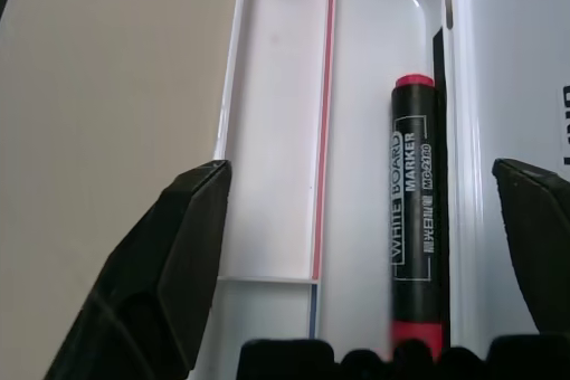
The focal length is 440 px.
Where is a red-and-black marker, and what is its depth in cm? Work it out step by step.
Location: (415, 234)
Edges: (390, 216), (439, 215)
Apparent size = sqrt((439 - 390)^2 + (216 - 215)^2) = 49 px
True size ≈ 1.9 cm
Distance = focal length * true size / apparent size = 440 * 1.9 / 49 = 17.1 cm
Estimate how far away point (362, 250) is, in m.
0.169
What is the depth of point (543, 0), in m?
0.159
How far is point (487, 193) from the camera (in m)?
0.169
